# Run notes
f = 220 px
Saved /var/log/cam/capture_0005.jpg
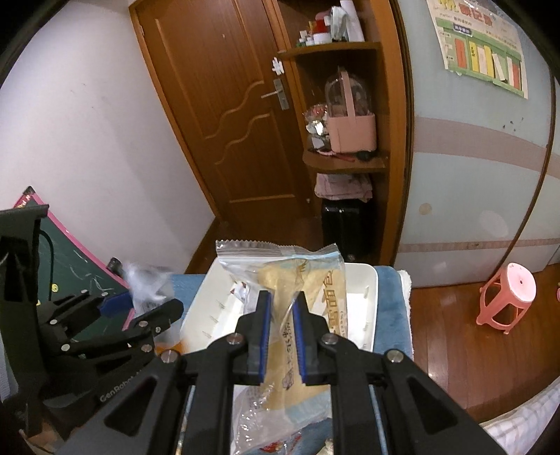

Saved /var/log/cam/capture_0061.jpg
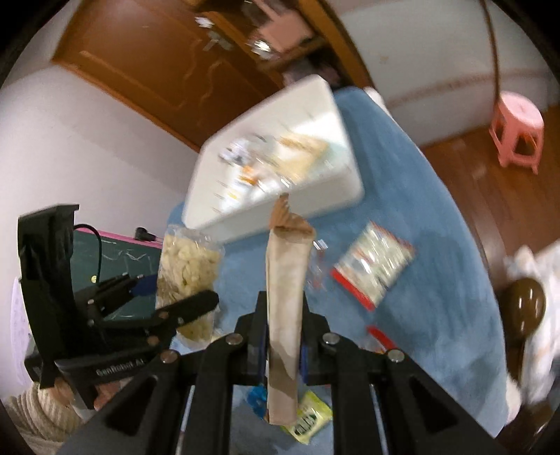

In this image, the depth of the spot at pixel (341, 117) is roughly 34.0 cm.
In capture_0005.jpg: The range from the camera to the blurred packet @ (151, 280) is 14.5 cm.
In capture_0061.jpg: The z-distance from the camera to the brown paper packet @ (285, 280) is 8.5 cm.
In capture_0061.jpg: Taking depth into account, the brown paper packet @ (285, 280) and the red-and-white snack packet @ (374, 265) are 16.7 cm apart.
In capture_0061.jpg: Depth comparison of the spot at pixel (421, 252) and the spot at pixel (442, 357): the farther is the spot at pixel (421, 252).
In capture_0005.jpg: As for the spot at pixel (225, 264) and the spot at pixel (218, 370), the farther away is the spot at pixel (225, 264).
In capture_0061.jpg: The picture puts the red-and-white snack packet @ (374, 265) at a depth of 21.8 cm.
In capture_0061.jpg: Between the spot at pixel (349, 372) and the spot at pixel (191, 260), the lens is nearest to the spot at pixel (349, 372).
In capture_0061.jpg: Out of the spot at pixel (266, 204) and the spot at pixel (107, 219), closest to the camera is the spot at pixel (266, 204).
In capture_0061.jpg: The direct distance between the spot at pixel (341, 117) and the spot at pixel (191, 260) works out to 35.8 cm.
